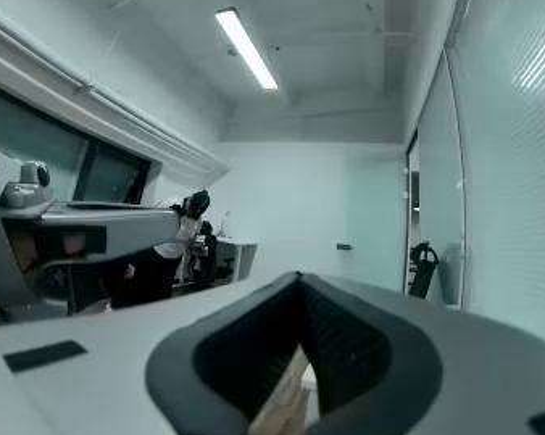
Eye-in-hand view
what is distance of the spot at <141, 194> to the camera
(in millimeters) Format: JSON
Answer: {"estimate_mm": 3536}
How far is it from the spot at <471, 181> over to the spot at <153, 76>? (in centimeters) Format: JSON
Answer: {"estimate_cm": 361.5}
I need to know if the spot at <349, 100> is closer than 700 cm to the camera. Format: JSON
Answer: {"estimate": true}
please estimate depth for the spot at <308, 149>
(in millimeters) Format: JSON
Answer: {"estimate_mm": 3723}
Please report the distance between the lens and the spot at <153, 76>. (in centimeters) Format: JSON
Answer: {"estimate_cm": 280.3}
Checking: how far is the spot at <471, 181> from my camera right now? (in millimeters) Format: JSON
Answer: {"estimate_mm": 987}
